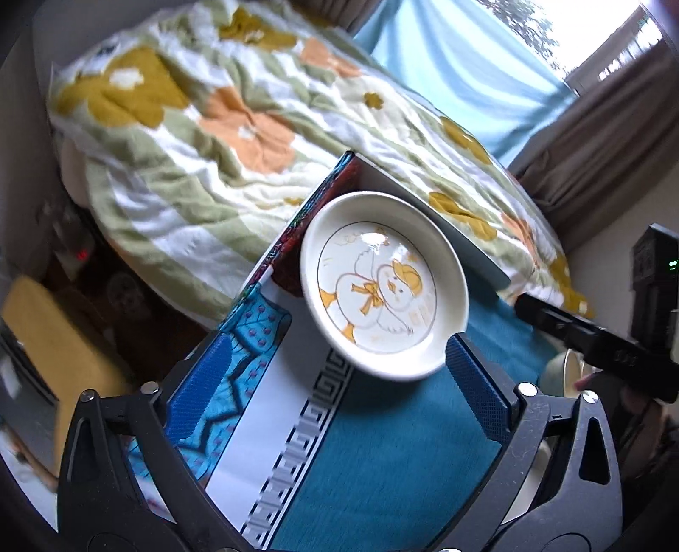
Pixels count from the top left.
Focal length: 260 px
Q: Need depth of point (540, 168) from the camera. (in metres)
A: 1.045
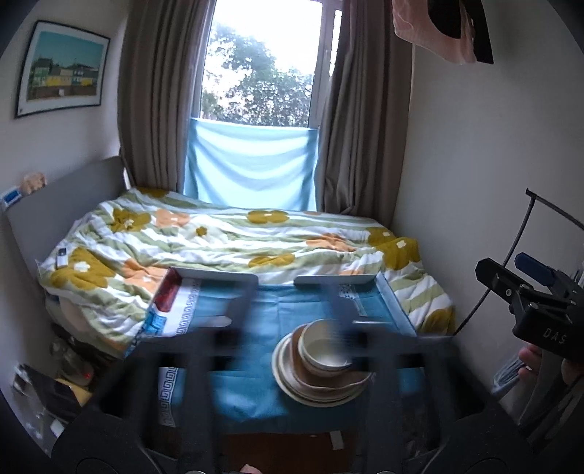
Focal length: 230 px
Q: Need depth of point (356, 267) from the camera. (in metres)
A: 1.109
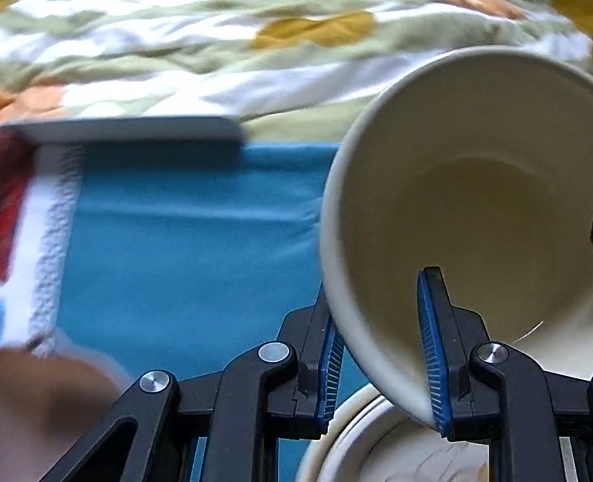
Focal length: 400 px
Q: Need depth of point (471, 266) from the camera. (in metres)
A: 0.149
